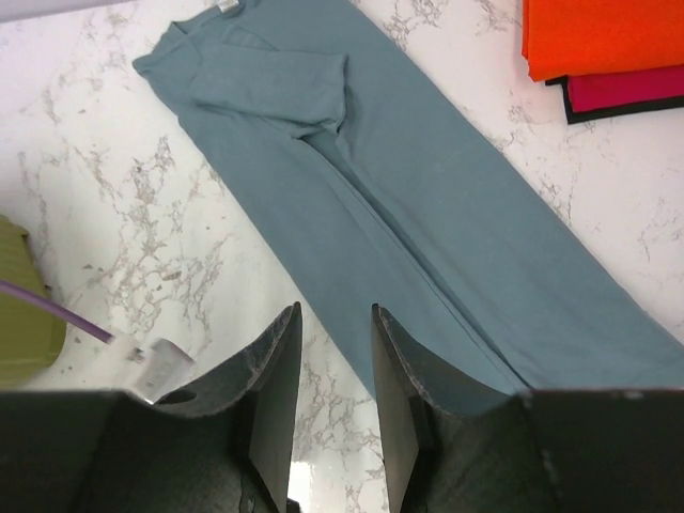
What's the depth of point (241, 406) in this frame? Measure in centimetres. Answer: 7 cm from the camera.
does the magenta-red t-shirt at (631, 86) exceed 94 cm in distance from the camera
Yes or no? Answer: no
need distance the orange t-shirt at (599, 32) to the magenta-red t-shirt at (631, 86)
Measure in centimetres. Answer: About 6 cm.
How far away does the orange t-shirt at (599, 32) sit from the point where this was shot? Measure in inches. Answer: Its depth is about 15 in.
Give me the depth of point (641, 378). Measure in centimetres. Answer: Somewhere near 35 cm.
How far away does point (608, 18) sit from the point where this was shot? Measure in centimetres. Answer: About 37 cm.
